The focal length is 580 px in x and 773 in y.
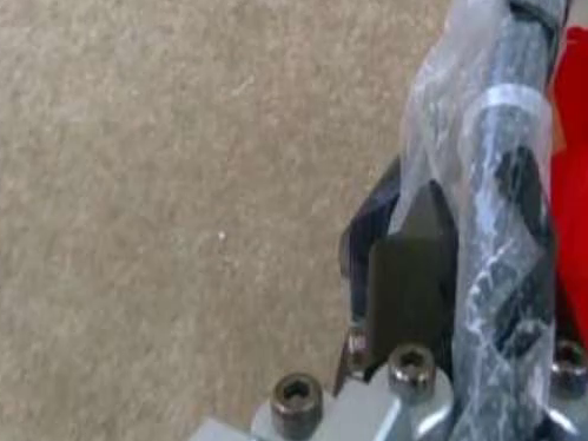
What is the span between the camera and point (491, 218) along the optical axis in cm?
9.7

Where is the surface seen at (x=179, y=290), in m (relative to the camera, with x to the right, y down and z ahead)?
(-0.076, 0.036, 0.414)

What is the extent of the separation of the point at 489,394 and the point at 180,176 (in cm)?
36.5

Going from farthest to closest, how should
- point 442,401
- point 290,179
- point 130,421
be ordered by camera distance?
1. point 290,179
2. point 130,421
3. point 442,401

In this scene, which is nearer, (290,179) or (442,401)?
(442,401)

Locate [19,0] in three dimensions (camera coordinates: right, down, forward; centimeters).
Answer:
(-20.1, -12.3, 46.9)

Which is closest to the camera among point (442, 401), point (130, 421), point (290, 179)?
point (442, 401)

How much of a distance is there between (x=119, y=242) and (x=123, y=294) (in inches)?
1.09

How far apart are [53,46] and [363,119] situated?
0.762 feet

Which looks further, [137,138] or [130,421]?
[137,138]

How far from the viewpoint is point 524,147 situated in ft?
0.329

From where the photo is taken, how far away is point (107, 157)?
0.438 metres

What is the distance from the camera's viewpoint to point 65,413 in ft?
1.293

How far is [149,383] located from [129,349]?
0.072 feet

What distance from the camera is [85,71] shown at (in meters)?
0.455

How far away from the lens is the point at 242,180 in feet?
1.430

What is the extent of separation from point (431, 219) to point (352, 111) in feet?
1.131

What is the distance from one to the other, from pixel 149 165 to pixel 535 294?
1.225 ft

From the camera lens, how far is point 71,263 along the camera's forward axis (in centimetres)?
41.8

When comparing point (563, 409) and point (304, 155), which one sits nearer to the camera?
point (563, 409)

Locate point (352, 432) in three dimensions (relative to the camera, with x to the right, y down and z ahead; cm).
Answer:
(0.9, 2.3, 8.2)

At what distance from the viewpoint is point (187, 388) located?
1.312 feet

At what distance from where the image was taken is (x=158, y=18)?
470mm
